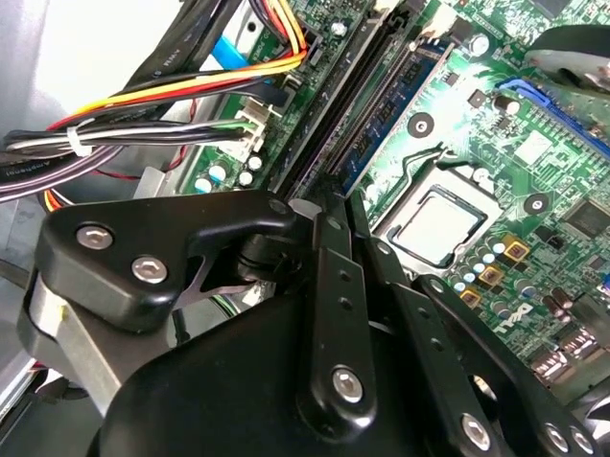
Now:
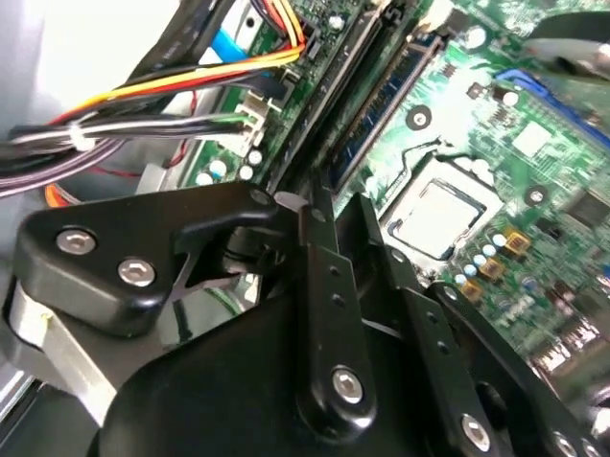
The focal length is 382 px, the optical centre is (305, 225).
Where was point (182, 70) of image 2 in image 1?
[182, 77]
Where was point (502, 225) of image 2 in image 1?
[501, 233]
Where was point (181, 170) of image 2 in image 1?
[180, 173]
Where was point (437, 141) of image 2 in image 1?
[438, 148]
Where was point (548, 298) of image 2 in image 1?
[546, 306]
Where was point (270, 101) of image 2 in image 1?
[271, 107]
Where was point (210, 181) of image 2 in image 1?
[209, 185]
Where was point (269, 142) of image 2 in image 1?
[270, 147]
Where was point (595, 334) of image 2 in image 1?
[593, 343]
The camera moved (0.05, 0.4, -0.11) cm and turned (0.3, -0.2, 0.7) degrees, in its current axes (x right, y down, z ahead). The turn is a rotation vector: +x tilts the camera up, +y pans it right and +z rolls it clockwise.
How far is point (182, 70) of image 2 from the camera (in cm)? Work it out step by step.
Same point in image 1: (182, 77)
Lens distortion: small
With the camera's turn undone = (182, 77) rotated by (-0.3, 0.2, -0.7) degrees = (182, 81)
Shift in y = 81 - 70 = 11 px
Pixels from centre = 81 - 225 = -144 px
Depth = (focal length × move down - pixels from centre × move ahead) / shift = (382 × 0.4 - (-144) × (-0.11)) / 11 = (152.8 - 15.84) / 11 = 136.96 / 11 = 12.5 cm
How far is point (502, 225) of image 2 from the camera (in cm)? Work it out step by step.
Same point in image 1: (501, 233)
Lens distortion: small
With the camera's turn undone = (501, 233) rotated by (-0.3, 0.2, -0.7) degrees = (503, 233)
Shift in y = 233 - 225 = 8 px, too small to triangulate
Estimated depth ≈ 20.0 cm
